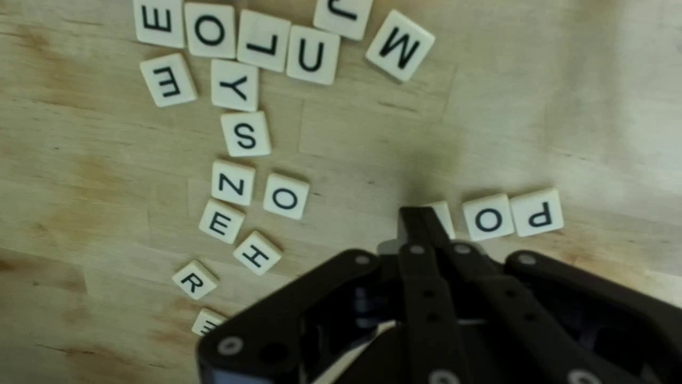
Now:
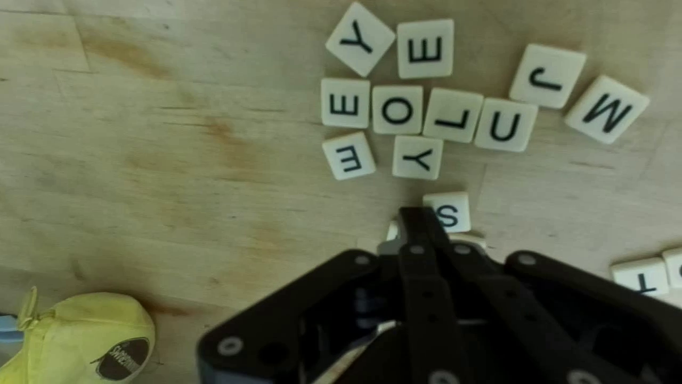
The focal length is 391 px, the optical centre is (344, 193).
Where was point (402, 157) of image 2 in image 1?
[218, 83]
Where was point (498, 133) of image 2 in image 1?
[306, 62]
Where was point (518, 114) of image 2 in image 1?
[321, 43]
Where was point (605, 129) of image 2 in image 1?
[400, 65]
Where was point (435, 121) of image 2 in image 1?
[246, 45]
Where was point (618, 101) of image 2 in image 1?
[407, 36]
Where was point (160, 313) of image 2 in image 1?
out of view
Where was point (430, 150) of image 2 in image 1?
[245, 77]
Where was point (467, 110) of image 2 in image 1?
[275, 34]
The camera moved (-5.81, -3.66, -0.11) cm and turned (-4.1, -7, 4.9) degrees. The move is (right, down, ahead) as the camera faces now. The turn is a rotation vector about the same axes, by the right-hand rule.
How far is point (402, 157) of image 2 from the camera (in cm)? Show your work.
In image 1: (218, 83)
Lens distortion: small
With the camera's turn undone = (218, 83) rotated by (4.1, 7, -4.9) degrees = (257, 65)
Shift in x = 257 - 402 = -145 px
Pixels from centre = 257 - 344 = -87 px
Depth = (focal length · move right - pixels from centre · move ahead) / shift = (391 · (-5.81) - (-87) · (-0.11)) / (-145) = (-2271.71 - 9.57) / (-145) = -2281.28 / (-145) = 15.7 cm
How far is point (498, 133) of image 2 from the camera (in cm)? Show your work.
In image 1: (306, 62)
Lens distortion: small
With the camera's turn undone = (306, 62) rotated by (4.1, 7, -4.9) degrees = (341, 33)
Shift in x = 341 - 498 = -157 px
Pixels from centre = 341 - 344 = -3 px
Depth = (focal length · move right - pixels from centre · move ahead) / shift = (391 · (-5.81) - (-3) · (-0.11)) / (-157) = (-2271.71 - 0.33) / (-157) = -2272.04 / (-157) = 14.5 cm
